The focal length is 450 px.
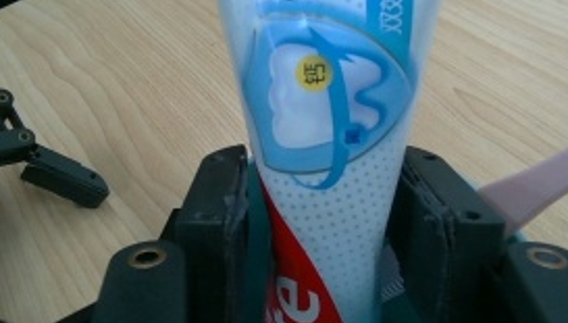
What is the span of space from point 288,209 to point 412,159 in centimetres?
3.5

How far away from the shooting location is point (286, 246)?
0.241 ft

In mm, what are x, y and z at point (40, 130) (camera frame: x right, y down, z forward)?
(-154, -20, 284)

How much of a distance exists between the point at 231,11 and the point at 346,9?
0.63 inches

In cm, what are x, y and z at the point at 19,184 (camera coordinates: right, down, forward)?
(-15.2, 1.3, 25.8)

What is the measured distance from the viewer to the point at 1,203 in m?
0.251

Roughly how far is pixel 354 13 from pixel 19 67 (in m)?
0.336

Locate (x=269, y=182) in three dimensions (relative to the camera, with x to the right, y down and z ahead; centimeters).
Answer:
(-0.2, 0.3, 7.0)

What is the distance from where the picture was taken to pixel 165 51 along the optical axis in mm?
315

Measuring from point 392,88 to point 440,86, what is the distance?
0.214 m

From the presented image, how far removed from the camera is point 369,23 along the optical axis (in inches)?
2.44

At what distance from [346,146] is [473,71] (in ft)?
0.758

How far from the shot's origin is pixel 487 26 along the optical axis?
0.291 m

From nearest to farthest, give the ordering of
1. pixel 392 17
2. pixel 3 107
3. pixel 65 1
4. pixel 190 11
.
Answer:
pixel 392 17
pixel 3 107
pixel 190 11
pixel 65 1

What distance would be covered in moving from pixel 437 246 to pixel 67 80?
301mm

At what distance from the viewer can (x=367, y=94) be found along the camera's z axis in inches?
2.55

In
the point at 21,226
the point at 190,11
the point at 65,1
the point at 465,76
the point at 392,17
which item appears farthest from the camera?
the point at 65,1

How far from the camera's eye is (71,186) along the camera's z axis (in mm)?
225

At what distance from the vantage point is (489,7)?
302 millimetres

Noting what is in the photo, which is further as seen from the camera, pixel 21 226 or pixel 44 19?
pixel 44 19

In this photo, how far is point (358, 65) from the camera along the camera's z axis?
0.063 metres

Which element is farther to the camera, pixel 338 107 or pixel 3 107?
pixel 3 107

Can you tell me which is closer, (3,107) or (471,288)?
(471,288)
